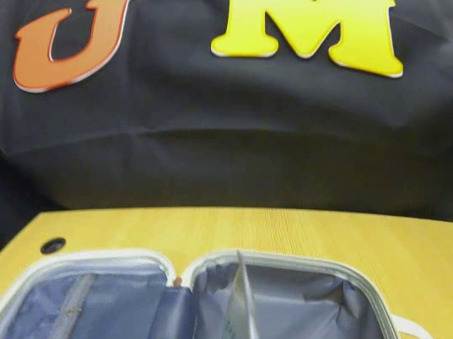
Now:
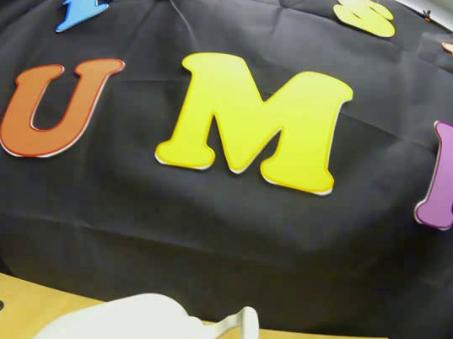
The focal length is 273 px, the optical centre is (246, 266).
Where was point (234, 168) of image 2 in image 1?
[301, 53]
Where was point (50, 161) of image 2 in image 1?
[85, 83]
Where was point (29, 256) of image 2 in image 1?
[82, 184]
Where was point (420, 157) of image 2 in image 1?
out of view
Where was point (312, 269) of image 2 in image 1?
[396, 149]
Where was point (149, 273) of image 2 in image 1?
[227, 165]
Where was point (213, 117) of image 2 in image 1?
[266, 13]
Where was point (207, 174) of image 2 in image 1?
[274, 60]
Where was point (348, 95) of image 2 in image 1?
[391, 2]
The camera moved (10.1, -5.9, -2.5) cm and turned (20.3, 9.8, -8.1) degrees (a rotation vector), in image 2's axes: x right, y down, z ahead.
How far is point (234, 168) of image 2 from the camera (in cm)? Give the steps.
Same point in image 1: (301, 53)
Lens distortion: too large to triangulate
Estimated depth ≈ 47.8 cm
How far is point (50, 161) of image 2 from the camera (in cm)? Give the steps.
Same point in image 1: (85, 83)
Lens distortion: too large to triangulate
Estimated depth ≈ 43.0 cm
